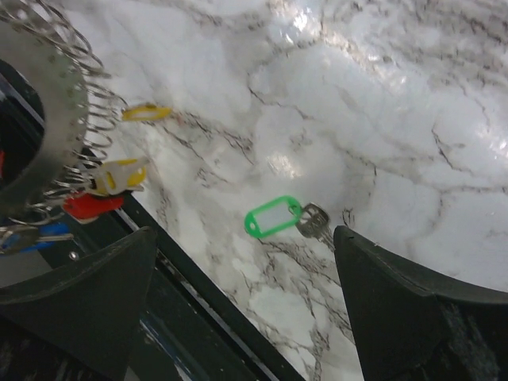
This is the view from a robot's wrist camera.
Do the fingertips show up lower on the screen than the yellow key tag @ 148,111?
Yes.
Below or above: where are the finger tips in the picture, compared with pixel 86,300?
Above.
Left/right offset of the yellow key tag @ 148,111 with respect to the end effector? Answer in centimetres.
8.5 to the left
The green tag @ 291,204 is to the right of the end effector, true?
Yes.
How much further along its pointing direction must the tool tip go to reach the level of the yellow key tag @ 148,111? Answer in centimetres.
14.4
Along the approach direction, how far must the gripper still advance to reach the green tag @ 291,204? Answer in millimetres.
58
